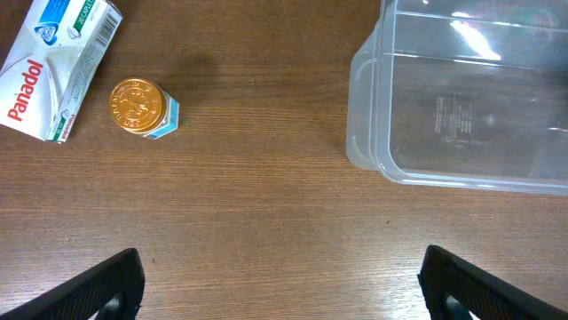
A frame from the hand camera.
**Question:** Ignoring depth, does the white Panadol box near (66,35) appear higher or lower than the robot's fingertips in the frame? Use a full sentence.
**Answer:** In the frame, the white Panadol box near (66,35) appears higher than the robot's fingertips.

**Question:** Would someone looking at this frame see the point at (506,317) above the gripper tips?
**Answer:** No.

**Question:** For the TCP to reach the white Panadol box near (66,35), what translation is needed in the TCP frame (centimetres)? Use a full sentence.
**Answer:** Relative to the gripper's fingertips, the white Panadol box is positioned 17.2 cm to the left, 6.2 cm up and 17.3 cm forward.

